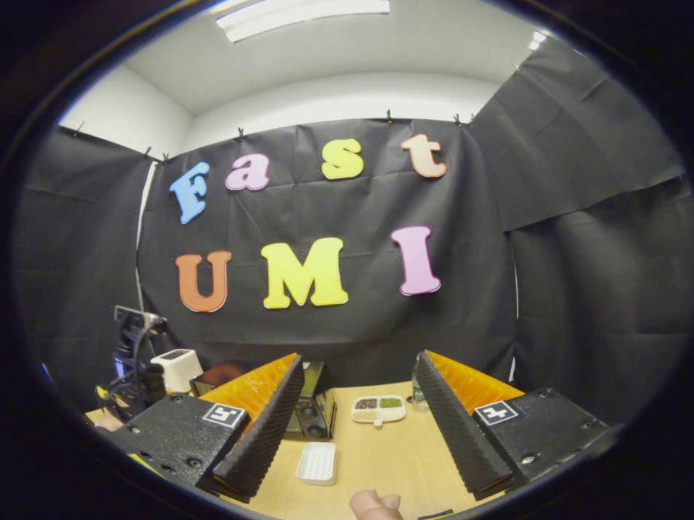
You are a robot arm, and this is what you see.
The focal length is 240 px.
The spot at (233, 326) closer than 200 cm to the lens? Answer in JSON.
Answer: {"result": true}
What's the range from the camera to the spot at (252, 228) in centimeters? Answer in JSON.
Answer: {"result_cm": 96.7}
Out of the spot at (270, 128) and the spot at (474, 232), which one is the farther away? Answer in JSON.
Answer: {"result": "spot at (270, 128)"}
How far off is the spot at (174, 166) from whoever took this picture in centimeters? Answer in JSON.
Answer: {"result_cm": 92.1}
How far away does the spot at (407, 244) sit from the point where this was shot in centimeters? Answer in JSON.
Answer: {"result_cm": 92.2}
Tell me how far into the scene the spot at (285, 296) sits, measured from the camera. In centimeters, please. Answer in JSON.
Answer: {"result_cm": 91.5}
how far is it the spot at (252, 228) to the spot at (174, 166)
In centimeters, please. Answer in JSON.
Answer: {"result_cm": 69.7}
